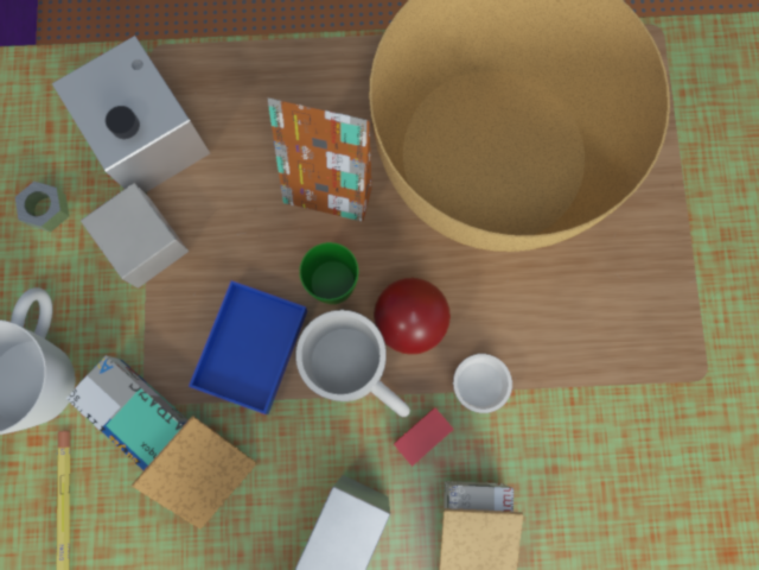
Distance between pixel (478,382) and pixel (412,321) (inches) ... 3.9 in
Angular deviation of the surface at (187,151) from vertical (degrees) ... 0°
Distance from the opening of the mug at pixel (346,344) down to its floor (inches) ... 2.7 in
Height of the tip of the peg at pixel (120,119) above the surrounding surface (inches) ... 0.5 in
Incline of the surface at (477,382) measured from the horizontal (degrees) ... 0°
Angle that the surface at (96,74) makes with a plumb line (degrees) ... 90°
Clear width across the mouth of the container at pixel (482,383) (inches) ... 1.8 in
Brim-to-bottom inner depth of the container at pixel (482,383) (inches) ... 0.7 in
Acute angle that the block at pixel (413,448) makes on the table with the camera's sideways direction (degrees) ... 41°
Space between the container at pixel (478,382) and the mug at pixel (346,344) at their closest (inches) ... 1.8 in
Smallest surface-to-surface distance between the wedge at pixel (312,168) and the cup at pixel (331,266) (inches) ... 1.7 in
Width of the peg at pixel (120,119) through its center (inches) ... 1.0 in
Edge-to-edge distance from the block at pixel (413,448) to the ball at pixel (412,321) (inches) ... 1.9 in
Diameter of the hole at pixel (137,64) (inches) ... 0.4 in
